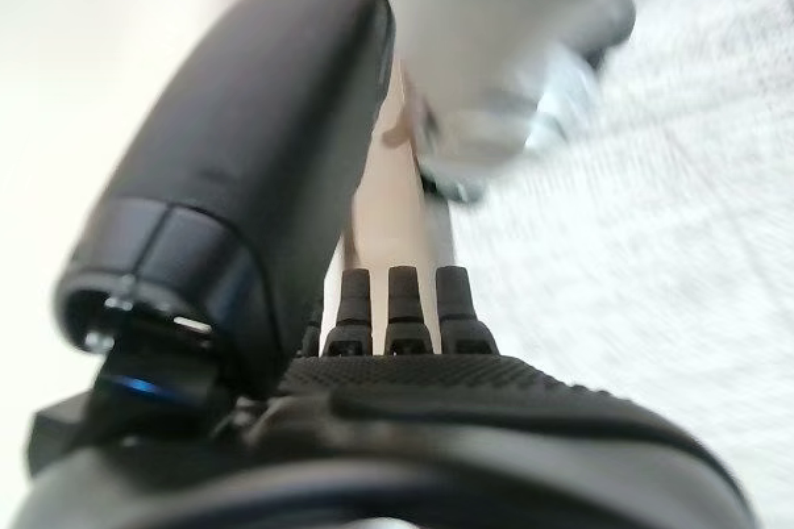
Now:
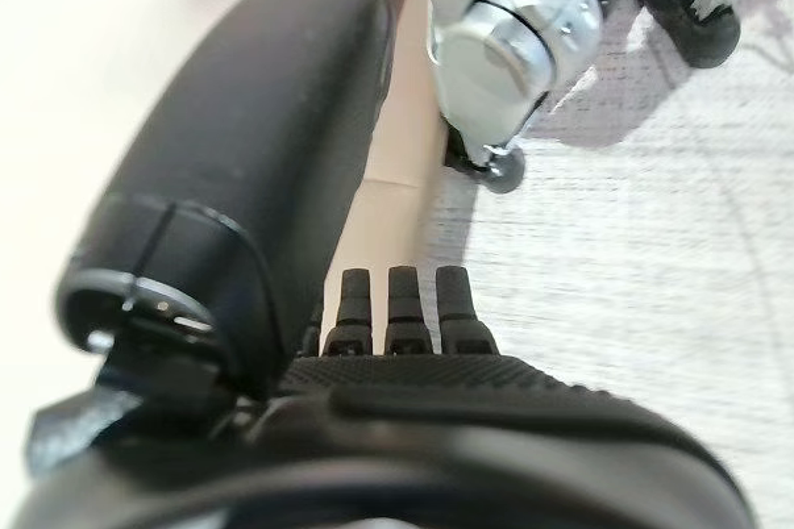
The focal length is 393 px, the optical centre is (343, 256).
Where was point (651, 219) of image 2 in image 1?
[615, 197]
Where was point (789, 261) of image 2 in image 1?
[742, 200]
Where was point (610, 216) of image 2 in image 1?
[580, 204]
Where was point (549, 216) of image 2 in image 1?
[526, 219]
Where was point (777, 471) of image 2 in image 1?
[790, 382]
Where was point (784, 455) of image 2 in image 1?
[791, 367]
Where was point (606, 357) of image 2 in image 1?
[619, 331]
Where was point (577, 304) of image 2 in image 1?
[578, 292]
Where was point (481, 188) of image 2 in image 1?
[455, 211]
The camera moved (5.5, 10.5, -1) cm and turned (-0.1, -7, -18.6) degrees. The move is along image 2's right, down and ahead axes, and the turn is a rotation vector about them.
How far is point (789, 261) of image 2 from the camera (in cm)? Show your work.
Match in image 1: (742, 200)
Lens distortion: small
Corrected for the turn = (742, 200) rotated by (0.1, 7, 18.6) degrees = (850, 349)
Disparity in y = 349 − 261 = 88 px
Pixels from centre = 349 − 256 = 93 px
Depth = (focal length × move down − pixels from centre × move ahead) ÷ disparity = (393 × 10.5 − 93 × (-1)) ÷ 88 = (4126.5 − (-93)) ÷ 88 = 4219.5 ÷ 88 = 47.9 cm
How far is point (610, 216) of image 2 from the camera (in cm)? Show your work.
Match in image 1: (580, 204)
Lens distortion: small
Corrected for the turn = (580, 204) rotated by (0.1, 7, 18.6) degrees = (655, 292)
Disparity in y = 292 − 216 = 76 px
Pixels from centre = 292 − 256 = 36 px
Depth = (focal length × move down − pixels from centre × move ahead) ÷ disparity = (393 × 10.5 − 36 × (-1)) ÷ 76 = (4126.5 − (-36)) ÷ 76 = 4162.5 ÷ 76 = 54.8 cm
